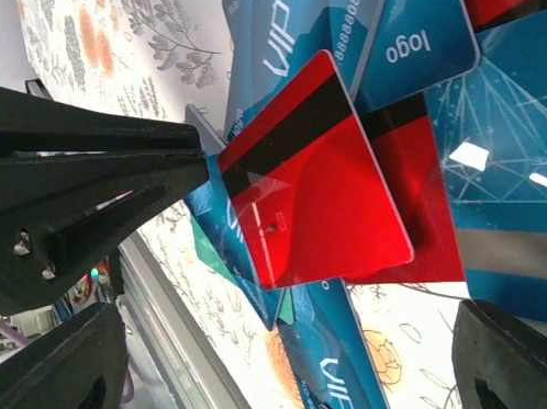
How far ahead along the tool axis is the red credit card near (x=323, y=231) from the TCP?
4.0 cm.
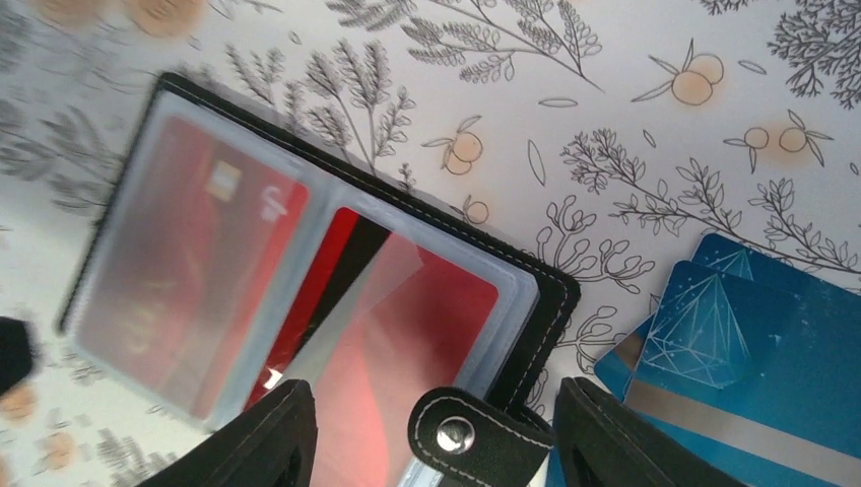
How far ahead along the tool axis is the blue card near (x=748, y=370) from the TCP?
2.5 cm.
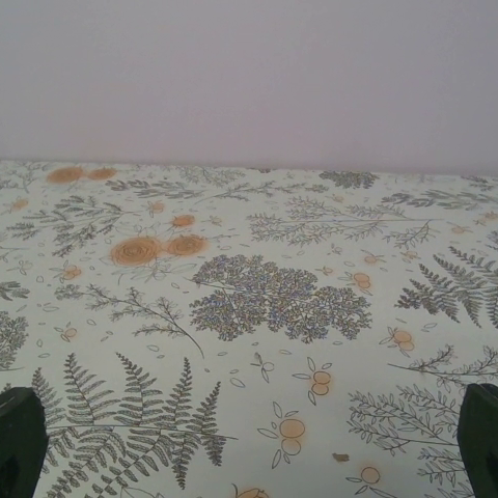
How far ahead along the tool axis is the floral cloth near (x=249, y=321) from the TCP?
17.4 cm.
